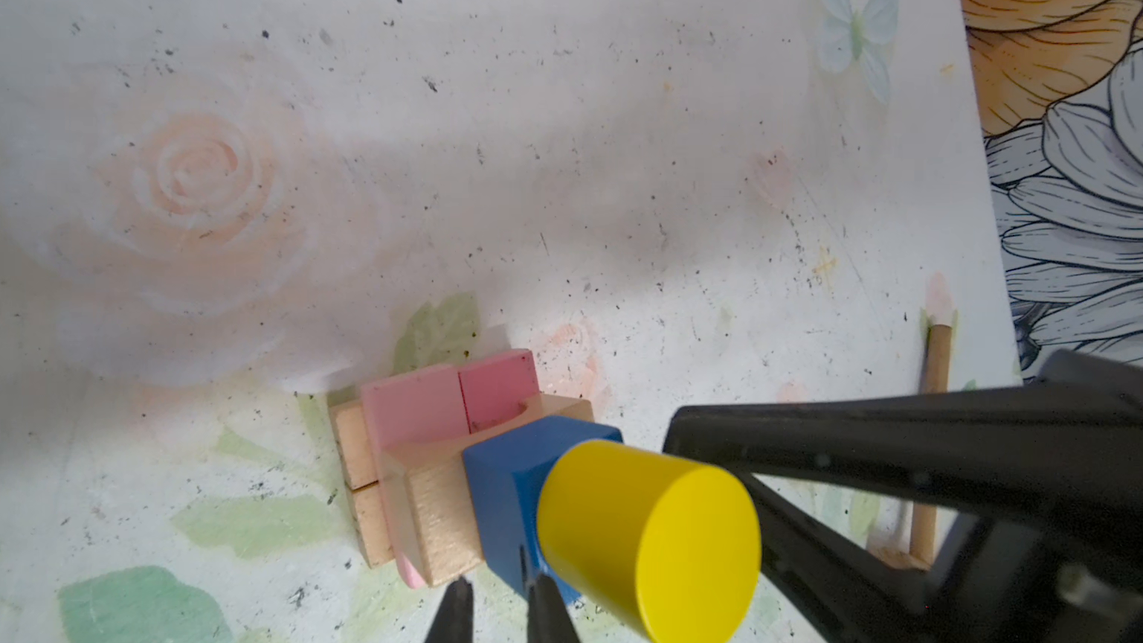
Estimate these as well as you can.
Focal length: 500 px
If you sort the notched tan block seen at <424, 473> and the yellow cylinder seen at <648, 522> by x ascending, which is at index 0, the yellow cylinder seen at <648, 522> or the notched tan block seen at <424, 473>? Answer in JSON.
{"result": "the notched tan block"}
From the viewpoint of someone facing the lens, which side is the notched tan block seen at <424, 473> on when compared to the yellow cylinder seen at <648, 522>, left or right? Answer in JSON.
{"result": "right"}
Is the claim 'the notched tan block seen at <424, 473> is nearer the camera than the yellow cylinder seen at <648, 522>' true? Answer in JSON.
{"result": "no"}
